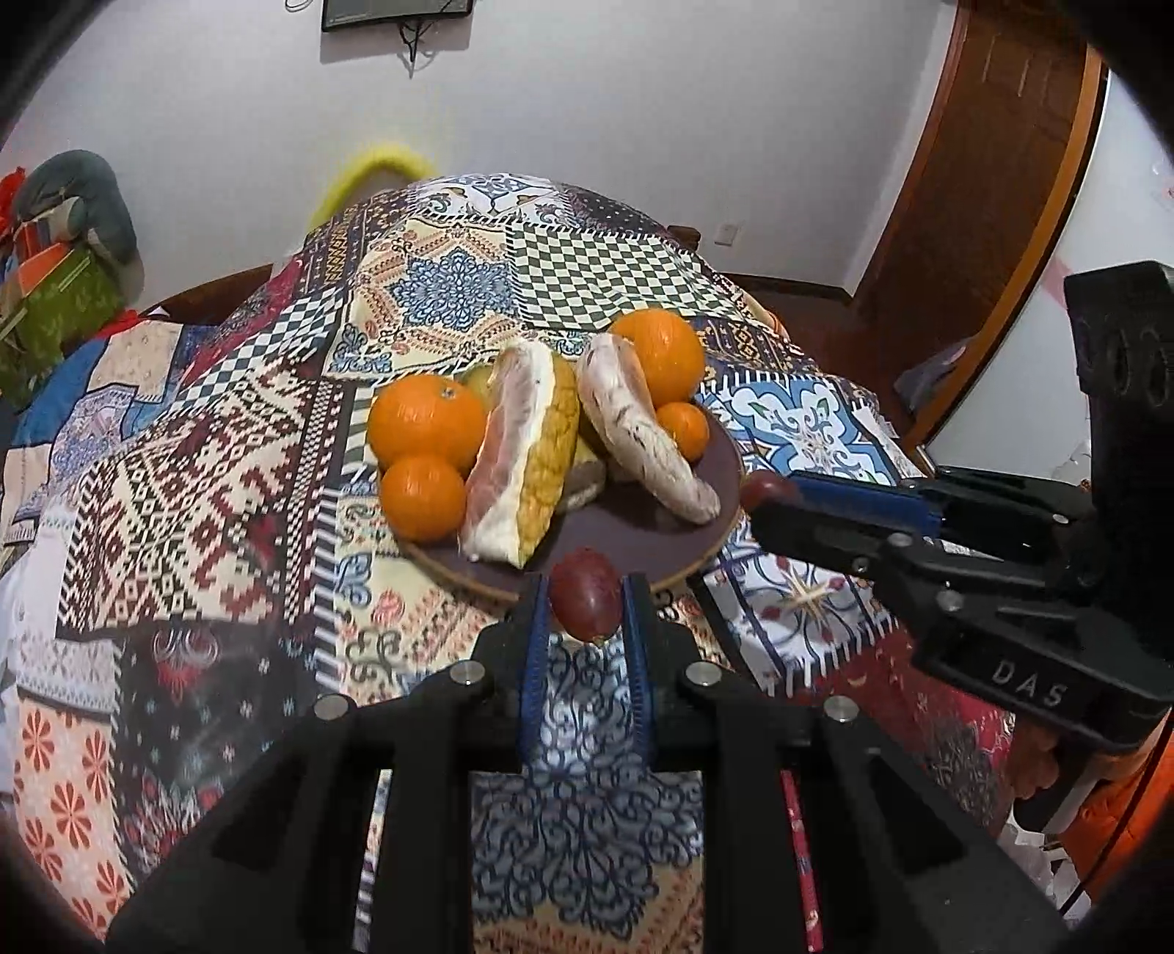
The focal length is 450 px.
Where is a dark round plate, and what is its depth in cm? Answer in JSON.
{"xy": [632, 525], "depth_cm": 22.1}
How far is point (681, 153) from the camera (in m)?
1.24
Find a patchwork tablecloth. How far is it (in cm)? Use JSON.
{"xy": [221, 478], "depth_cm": 18.5}
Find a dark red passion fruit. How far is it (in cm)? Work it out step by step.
Pixel: (585, 602)
Endpoints: (585, 548), (585, 642)
Size in the image = 642 - 548 = 94 px
True size ~ 2.6 cm
Depth = focal length * true size / size in the image = 450 * 2.6 / 94 = 12.4 cm
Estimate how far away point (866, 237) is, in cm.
170.7
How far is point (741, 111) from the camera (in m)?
1.14
